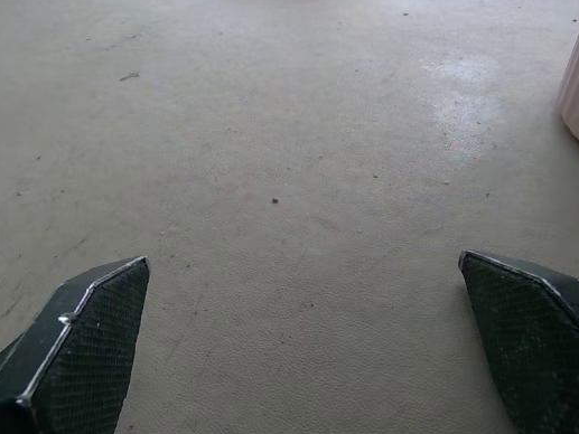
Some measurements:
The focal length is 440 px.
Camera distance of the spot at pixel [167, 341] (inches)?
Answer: approx. 4.0 inches
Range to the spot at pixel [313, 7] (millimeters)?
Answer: approx. 206 millimeters
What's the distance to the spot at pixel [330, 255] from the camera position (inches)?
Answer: approx. 4.4 inches
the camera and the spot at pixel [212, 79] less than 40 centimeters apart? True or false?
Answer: true
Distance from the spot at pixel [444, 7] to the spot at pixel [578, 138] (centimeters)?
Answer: approx. 9.5 centimeters
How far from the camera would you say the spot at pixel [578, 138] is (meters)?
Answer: approx. 0.131 meters
